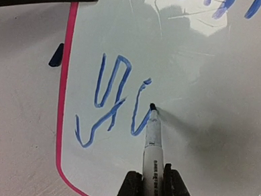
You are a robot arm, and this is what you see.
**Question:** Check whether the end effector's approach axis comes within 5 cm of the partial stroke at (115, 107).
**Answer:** yes

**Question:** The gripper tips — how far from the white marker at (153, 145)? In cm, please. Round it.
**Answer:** 2 cm

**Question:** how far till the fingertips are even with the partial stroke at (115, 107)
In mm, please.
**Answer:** 63 mm

